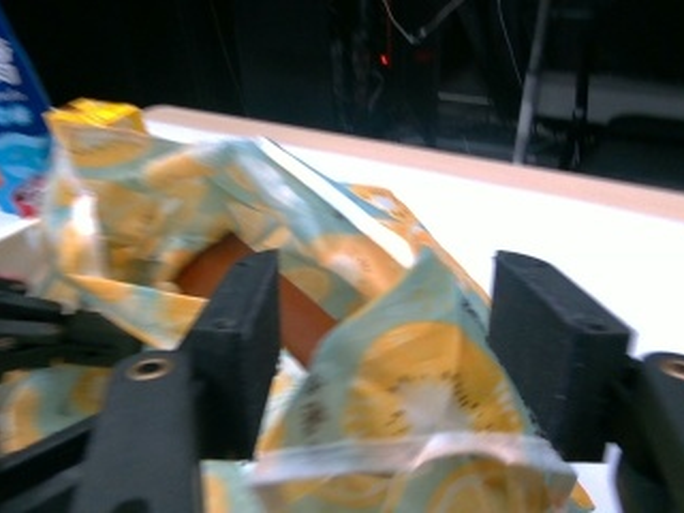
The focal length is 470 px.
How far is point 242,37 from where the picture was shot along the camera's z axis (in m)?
1.546

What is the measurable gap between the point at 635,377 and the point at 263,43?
5.562ft

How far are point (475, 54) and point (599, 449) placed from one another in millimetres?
2163

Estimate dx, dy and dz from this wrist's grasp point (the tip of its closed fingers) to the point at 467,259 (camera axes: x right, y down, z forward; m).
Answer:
(0.087, -0.004, 0.245)

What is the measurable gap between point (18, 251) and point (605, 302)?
0.382 metres

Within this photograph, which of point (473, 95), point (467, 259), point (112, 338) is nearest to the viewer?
point (112, 338)

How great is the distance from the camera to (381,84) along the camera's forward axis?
2.053 meters

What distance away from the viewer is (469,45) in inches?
78.16

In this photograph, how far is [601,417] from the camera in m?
0.073

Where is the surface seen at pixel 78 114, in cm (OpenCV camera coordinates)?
(-20.3, -10.9, 35.7)

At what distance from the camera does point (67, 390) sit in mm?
235

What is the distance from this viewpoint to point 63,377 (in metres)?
0.235

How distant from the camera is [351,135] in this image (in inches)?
77.54

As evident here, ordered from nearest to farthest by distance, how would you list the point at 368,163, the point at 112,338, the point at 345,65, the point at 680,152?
the point at 112,338, the point at 368,163, the point at 680,152, the point at 345,65

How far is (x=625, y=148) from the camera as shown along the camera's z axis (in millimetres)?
961

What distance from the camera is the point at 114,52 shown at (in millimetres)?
1492

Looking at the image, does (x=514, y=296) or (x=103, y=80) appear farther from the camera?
(x=103, y=80)

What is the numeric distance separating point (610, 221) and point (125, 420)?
41.9cm

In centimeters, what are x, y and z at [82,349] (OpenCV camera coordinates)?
(-12.8, 4.6, 22.9)

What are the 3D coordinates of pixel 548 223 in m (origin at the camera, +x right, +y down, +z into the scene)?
(0.174, -0.028, 0.390)

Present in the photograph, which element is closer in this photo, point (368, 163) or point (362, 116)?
point (368, 163)

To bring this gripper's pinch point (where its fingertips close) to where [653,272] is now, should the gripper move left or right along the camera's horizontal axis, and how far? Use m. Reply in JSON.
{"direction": "right", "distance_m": 0.214}

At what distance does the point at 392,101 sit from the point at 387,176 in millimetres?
1733

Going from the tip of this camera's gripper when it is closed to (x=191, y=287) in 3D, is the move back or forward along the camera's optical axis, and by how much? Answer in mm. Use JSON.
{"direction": "forward", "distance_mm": 144}

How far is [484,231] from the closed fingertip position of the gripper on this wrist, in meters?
0.295

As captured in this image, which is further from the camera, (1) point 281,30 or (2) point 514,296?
(1) point 281,30

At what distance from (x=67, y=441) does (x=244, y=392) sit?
0.025 metres
